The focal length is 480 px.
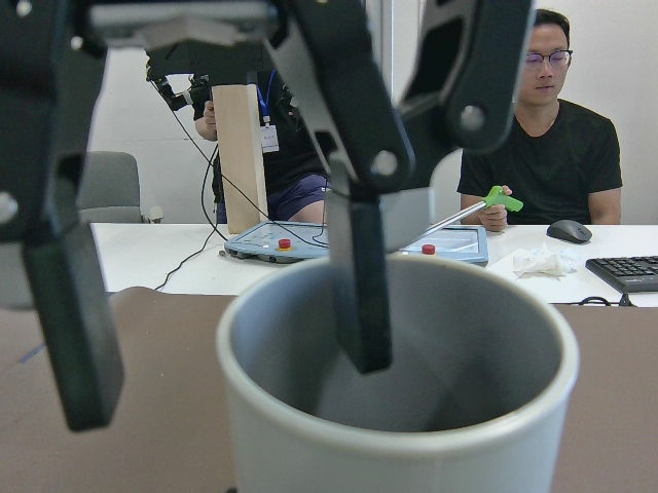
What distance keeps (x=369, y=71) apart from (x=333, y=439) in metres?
0.069

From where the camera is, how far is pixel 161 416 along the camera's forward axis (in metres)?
0.457

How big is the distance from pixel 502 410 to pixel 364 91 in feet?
0.331

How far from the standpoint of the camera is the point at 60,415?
46.4cm

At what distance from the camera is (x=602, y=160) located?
1.408 meters

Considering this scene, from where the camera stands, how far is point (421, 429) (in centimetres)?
16.3

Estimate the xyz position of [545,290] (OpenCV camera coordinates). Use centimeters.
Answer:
(41.0, 8.7, 90.7)

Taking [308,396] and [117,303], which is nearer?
[308,396]

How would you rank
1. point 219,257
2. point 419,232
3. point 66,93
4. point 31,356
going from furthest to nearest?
point 219,257
point 31,356
point 419,232
point 66,93

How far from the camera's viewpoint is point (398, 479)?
87 mm

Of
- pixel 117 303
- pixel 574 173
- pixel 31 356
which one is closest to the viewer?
pixel 31 356

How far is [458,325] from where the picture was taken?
147mm

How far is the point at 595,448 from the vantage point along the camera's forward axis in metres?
0.396

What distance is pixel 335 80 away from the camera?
3.58 inches

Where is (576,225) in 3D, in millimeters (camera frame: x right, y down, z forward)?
(606, -48, 1171)

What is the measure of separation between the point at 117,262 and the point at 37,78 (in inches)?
46.12

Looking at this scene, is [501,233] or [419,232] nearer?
[419,232]

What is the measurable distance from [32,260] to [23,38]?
0.038m

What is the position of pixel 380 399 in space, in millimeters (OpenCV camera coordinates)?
(17, 53, 163)

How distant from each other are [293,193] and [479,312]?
1.441 metres

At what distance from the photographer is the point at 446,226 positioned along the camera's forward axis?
3.955 feet

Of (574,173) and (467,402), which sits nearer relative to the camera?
(467,402)

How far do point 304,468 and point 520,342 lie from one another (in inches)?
2.76
